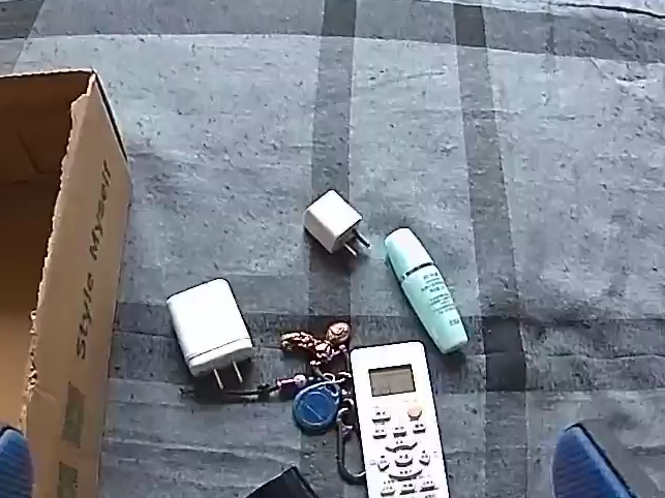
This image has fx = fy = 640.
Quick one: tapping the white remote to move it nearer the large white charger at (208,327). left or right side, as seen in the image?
right

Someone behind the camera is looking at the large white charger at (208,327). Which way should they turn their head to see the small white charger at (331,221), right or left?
right

